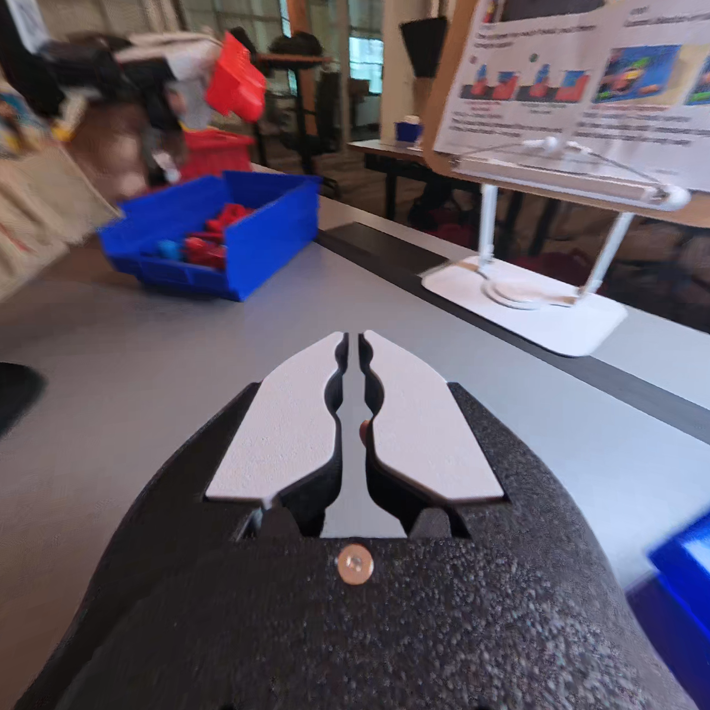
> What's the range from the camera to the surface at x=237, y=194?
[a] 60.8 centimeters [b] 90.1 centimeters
[a]
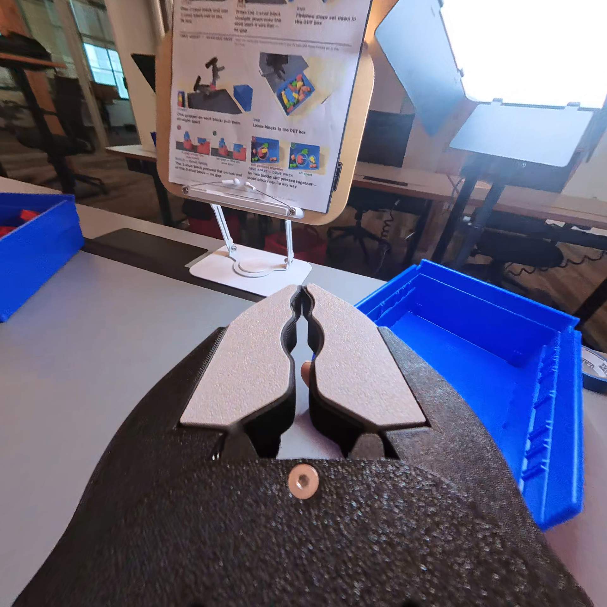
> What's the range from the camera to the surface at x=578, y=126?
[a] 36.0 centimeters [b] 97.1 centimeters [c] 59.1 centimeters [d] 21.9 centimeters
[a]
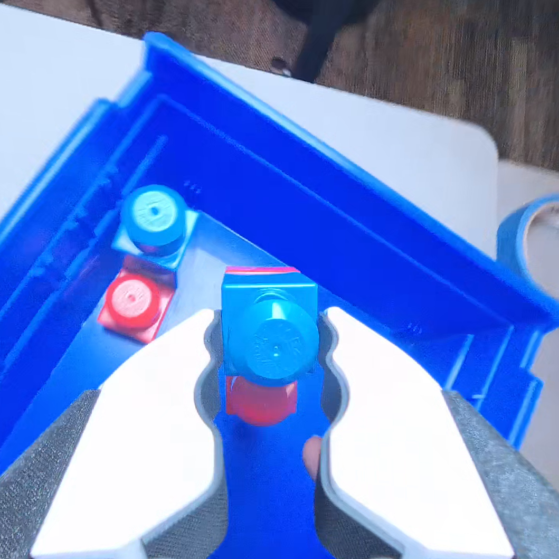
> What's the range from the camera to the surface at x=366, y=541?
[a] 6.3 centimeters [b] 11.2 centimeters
[a]
